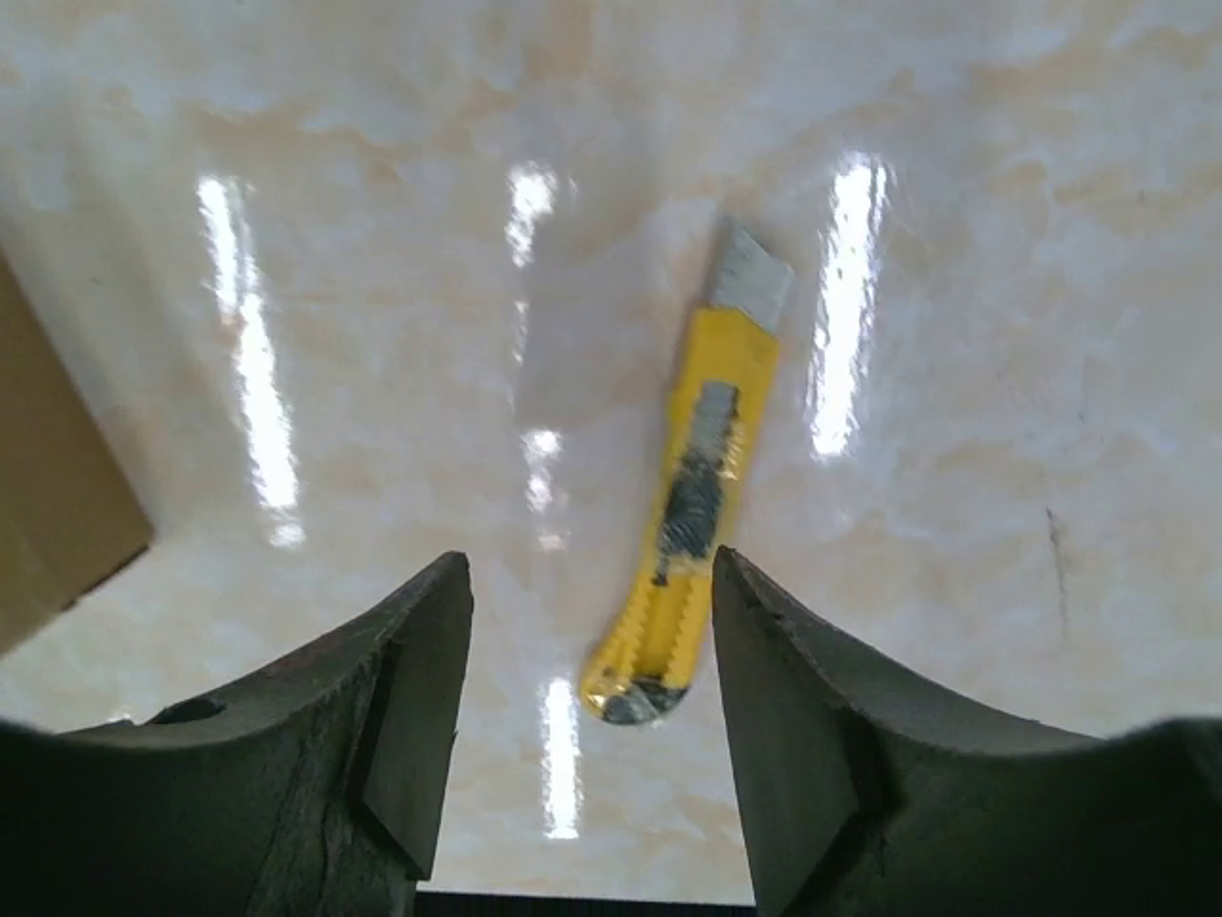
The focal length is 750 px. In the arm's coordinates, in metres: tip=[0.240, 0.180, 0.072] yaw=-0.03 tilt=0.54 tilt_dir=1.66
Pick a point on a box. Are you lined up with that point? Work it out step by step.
Box: pixel (73, 526)
Spot straight below the gripper: (610, 464)
Offset right in the image ≈ -0.140 m
Offset up in the image ≈ -0.013 m
Image right, in the arm's axes = (cos(yaw), sin(yaw)) = (cos(-0.03), sin(-0.03)) = (1.000, -0.030)
Image up, in the arm's axes = (-sin(yaw), cos(yaw)) = (0.030, 1.000)
Move = offset right × image right + offset up × image up = -0.140 × (1.000, -0.030) + (-0.013) × (0.030, 1.000) = (-0.140, -0.009) m
Target = tip + move = (0.240, 0.180) + (-0.140, -0.009) = (0.100, 0.171) m
Distance to move = √((-0.140)² + (-0.009)²) = 0.140 m
Lined up (within 0.02 m)? 0.140 ≥ 0.02, so no
